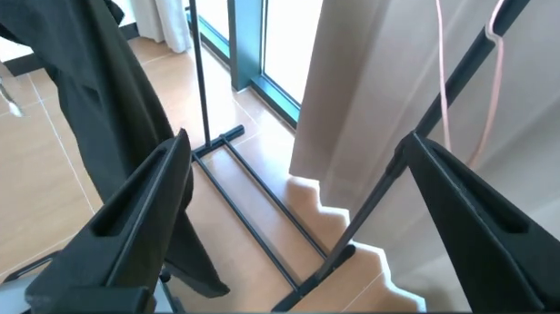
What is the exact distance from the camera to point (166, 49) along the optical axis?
1.76 metres

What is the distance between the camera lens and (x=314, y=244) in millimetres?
1146

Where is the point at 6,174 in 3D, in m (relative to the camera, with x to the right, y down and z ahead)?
(-1.159, 0.076, 1.202)

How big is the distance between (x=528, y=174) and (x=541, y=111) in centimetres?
12.0

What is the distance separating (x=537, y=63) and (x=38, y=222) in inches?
60.42

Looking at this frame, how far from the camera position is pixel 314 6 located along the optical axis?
3.628 ft

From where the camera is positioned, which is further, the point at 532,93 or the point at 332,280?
the point at 332,280

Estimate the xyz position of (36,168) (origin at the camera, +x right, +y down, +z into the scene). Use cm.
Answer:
(-105.6, 4.9, 123.4)

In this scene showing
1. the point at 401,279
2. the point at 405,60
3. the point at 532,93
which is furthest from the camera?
the point at 401,279

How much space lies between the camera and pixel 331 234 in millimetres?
1190

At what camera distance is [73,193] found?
118.5 cm

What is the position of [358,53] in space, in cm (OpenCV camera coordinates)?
(20.4, -27.4, 78.0)

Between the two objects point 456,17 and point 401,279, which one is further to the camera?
point 401,279

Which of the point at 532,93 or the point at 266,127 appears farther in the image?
the point at 266,127

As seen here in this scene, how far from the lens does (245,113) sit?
151.8 cm

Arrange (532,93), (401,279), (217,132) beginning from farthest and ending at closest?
1. (217,132)
2. (401,279)
3. (532,93)

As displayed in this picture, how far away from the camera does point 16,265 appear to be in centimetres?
100.5

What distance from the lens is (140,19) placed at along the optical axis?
162.1 centimetres

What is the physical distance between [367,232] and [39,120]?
5.199 feet

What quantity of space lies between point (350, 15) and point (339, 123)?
0.35m

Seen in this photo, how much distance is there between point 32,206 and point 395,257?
1.42 metres

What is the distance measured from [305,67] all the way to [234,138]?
467 millimetres

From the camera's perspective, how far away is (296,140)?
1.11 metres
